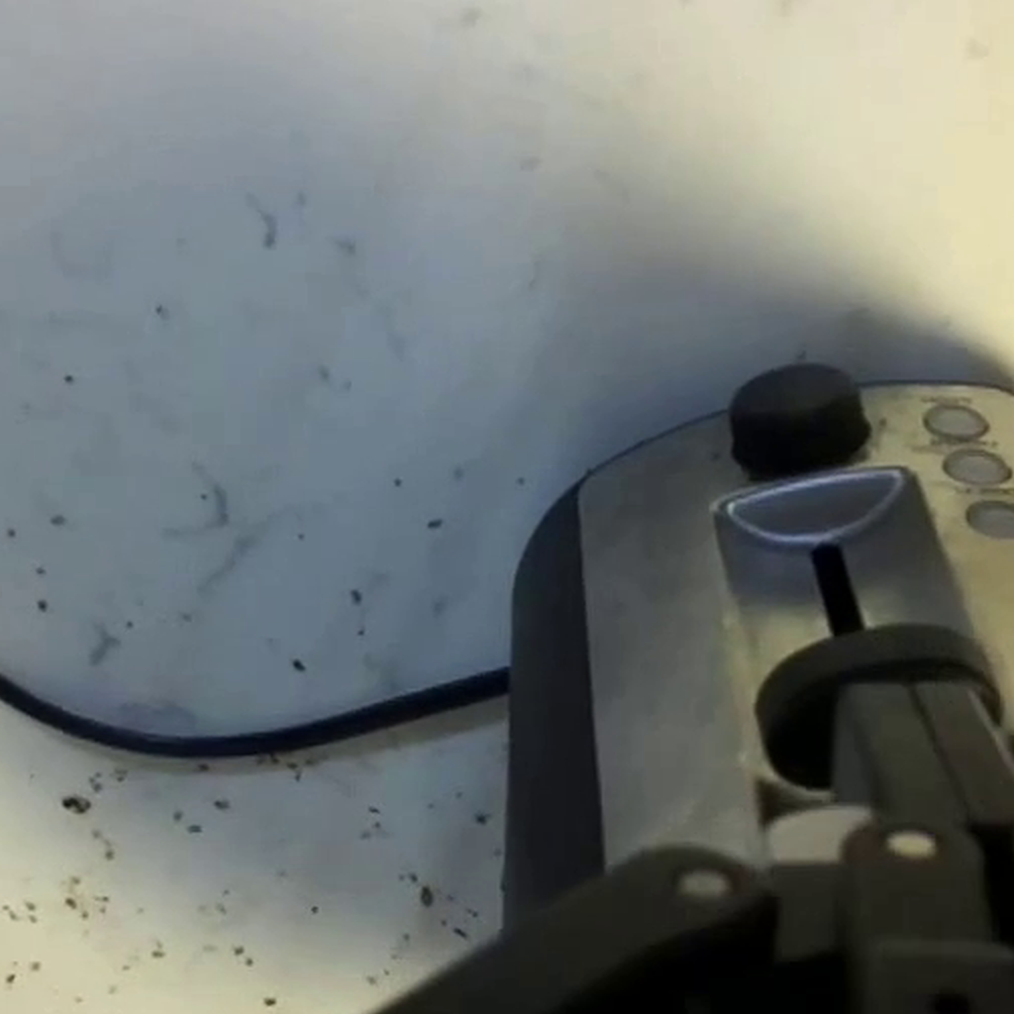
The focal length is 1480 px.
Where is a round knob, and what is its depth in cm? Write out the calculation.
Position in the image: (800, 421)
Endpoints: (730, 430), (863, 408)
Size in pixels = √((863 − 730)² + (430 − 408)²) = 135 px
True size ≈ 2.8 cm
Depth = focal length × true size / size in pixels = 1480 × 2.8 / 135 = 30.7 cm
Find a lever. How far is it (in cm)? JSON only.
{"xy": [790, 710], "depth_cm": 22.2}
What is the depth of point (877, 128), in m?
0.318
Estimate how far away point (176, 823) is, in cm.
41.5
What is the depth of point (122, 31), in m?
0.300
